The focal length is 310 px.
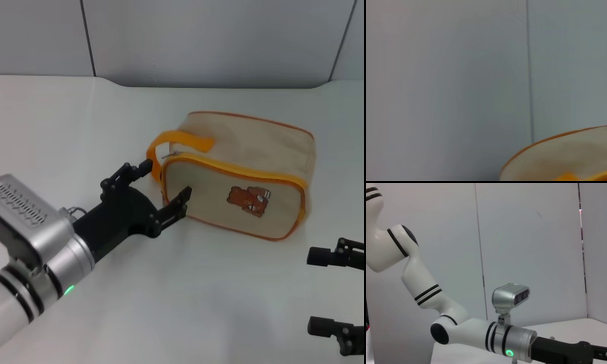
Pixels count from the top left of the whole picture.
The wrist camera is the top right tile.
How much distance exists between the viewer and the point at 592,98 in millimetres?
658

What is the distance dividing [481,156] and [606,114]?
33.4 centimetres

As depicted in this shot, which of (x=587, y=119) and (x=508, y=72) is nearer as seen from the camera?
(x=508, y=72)

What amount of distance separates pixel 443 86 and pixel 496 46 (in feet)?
0.372

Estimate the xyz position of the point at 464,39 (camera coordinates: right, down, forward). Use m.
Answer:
(-0.034, -0.077, 0.474)

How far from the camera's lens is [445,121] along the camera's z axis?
0.468m

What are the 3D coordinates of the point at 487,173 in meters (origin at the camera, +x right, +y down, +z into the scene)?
(0.001, 0.143, 0.522)

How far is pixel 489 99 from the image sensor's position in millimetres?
509

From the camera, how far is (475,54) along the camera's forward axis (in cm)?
48.8

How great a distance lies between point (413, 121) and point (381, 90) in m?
0.063

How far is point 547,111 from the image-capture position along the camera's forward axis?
58.8 centimetres

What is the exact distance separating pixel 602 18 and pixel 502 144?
339mm

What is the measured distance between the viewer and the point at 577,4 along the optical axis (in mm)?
606

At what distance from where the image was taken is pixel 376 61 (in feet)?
1.344

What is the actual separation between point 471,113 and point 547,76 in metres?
0.175

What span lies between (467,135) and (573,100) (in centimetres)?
25.3

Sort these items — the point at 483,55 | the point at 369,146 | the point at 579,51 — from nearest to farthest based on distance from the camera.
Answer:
the point at 369,146
the point at 483,55
the point at 579,51

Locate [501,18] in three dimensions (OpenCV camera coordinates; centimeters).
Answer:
(2.4, -11.8, 51.0)

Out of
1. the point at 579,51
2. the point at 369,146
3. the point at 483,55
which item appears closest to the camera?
the point at 369,146

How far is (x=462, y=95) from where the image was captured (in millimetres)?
480

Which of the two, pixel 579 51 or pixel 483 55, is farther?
pixel 579 51

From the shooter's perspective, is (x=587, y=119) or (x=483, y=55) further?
(x=587, y=119)

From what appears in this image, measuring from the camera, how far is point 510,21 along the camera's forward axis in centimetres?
52.1
